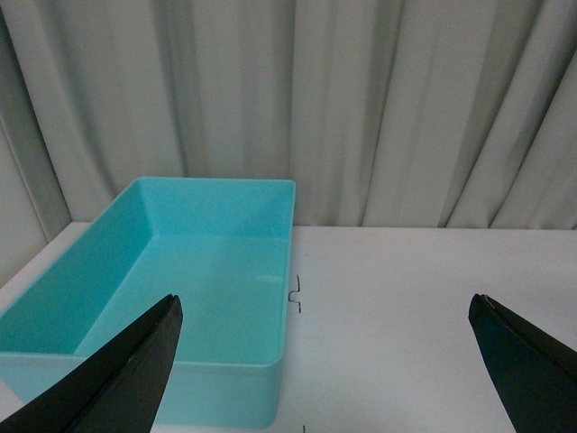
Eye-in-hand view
<question>For alignment with the teal bin near (54, 307), how should the TCP move sideways and vertically in the tool frame?</question>
<answer>24.8 cm to the left, 18.9 cm down</answer>
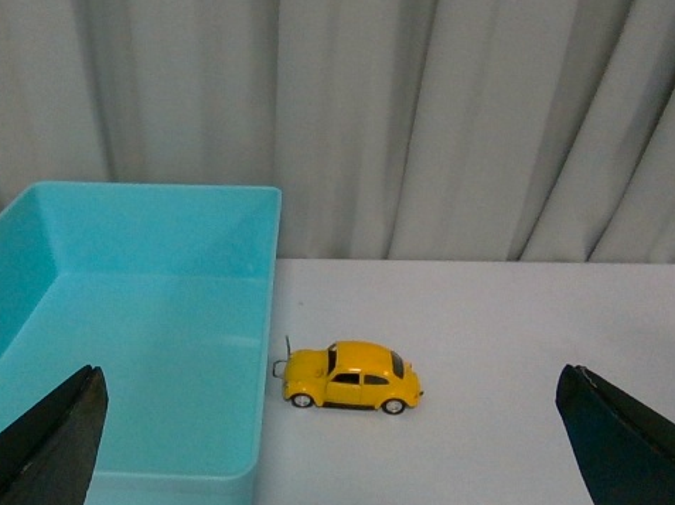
<question>For alignment with the yellow beetle toy near (358, 376), how should the TCP move sideways and vertically in the tool frame?</question>
<answer>5.5 cm to the right, 22.1 cm down</answer>
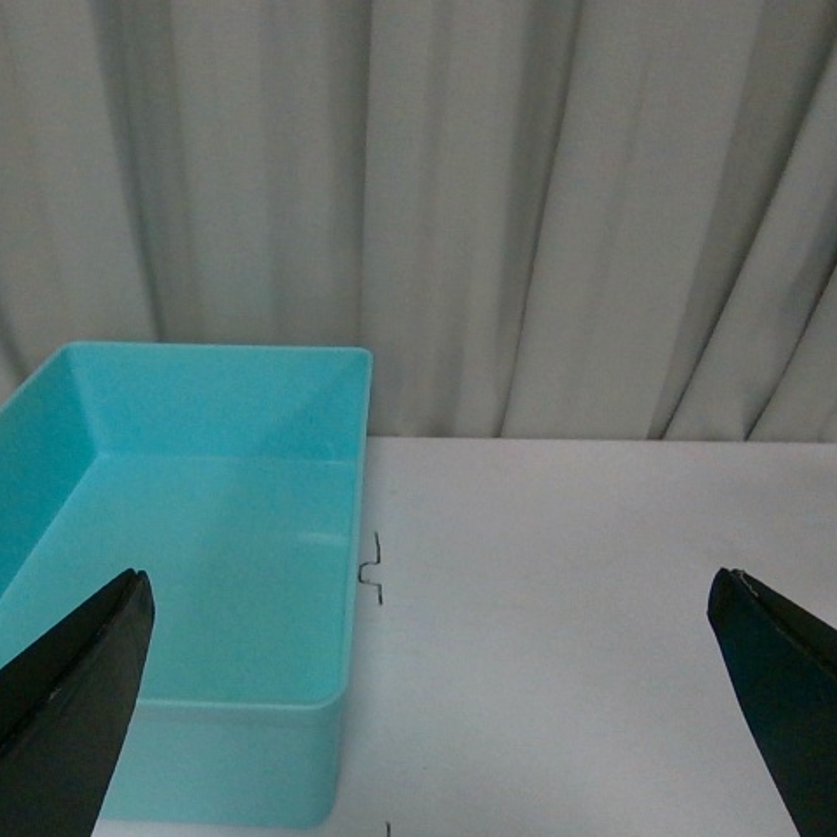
<question>For alignment with the turquoise bin near (203, 759), how should the TCP move sideways and vertically in the tool frame?</question>
<answer>7.2 cm to the left, 19.0 cm down</answer>
